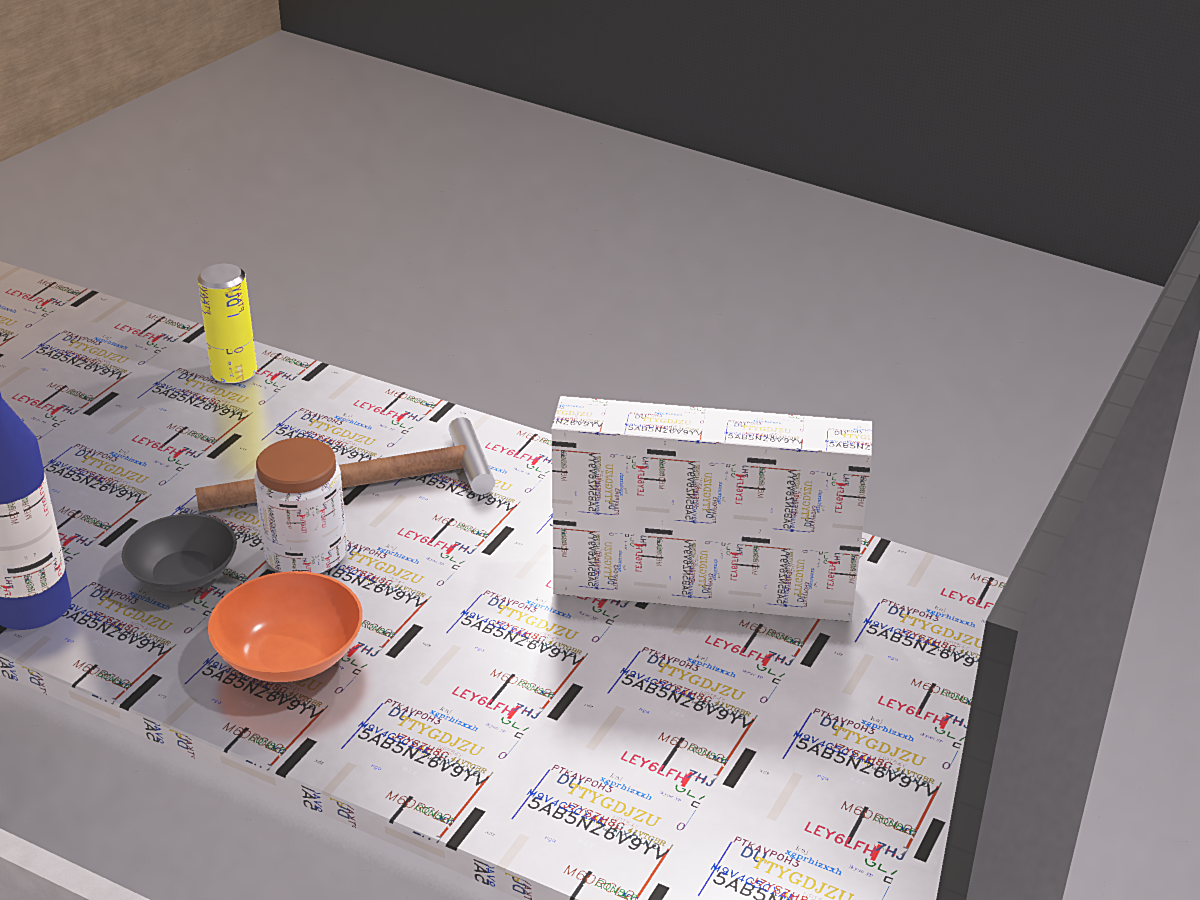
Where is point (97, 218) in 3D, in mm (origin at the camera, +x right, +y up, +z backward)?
(-1241, 572, -4334)

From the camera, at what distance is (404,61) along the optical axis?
510.0 cm

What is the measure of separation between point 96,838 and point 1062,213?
2.63m

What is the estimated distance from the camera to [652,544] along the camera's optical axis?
1677 mm

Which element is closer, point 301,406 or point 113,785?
point 301,406

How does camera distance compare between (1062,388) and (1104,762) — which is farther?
(1062,388)

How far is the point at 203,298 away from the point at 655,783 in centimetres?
80.7

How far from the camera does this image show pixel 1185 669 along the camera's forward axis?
3.03 m

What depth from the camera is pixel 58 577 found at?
1678 millimetres

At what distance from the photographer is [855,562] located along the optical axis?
1.66 m

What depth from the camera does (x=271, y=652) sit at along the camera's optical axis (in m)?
1.65

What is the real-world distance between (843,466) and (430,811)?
47.9 centimetres

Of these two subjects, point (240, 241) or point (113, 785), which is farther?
point (240, 241)

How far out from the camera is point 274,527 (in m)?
1.71

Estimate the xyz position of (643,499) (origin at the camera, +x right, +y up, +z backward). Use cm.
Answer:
(4.1, -4.6, -164.7)

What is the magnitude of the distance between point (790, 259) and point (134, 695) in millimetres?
2813

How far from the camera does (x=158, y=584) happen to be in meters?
1.69
